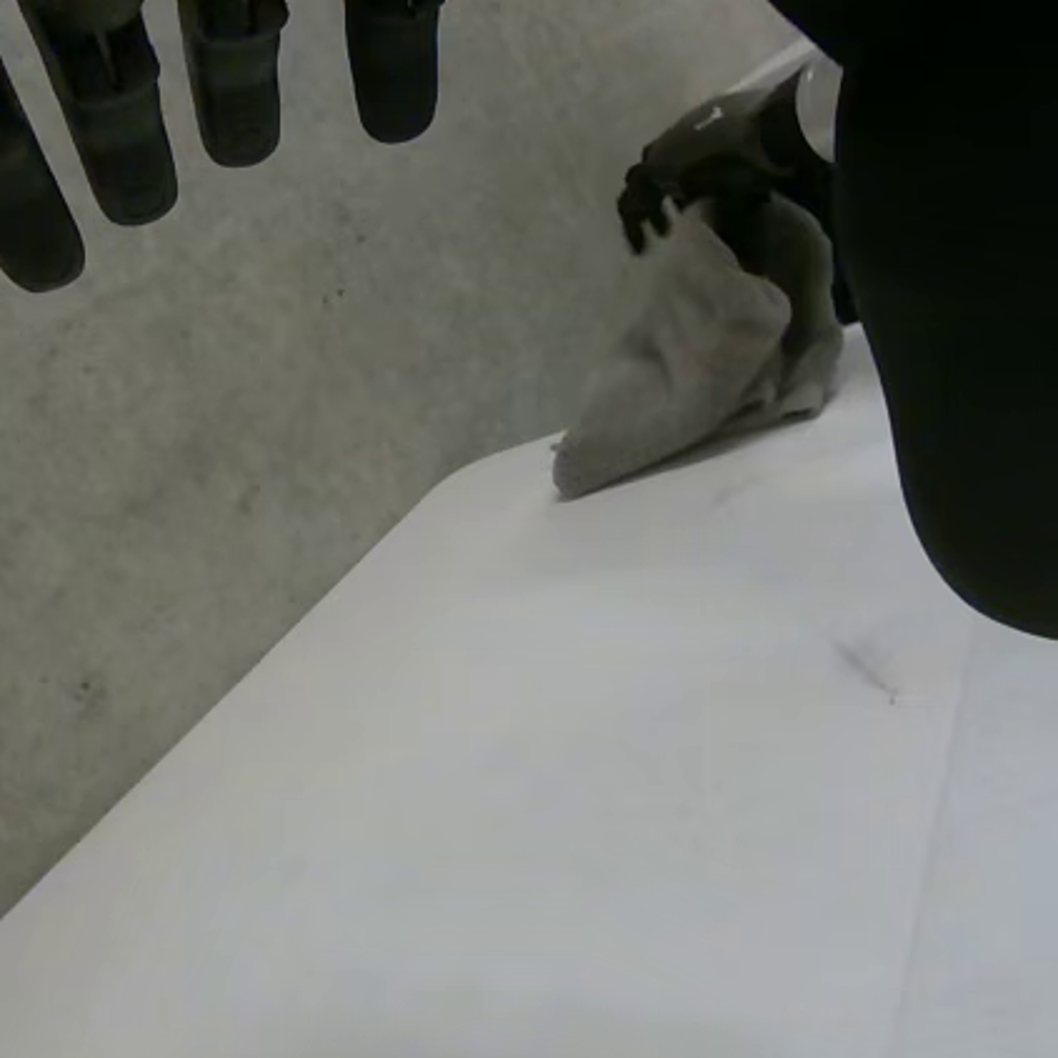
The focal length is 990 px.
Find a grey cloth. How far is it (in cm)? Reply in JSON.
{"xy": [729, 351], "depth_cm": 60.4}
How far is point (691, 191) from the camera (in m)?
0.609
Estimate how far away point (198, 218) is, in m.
0.847
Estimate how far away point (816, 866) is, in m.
0.300
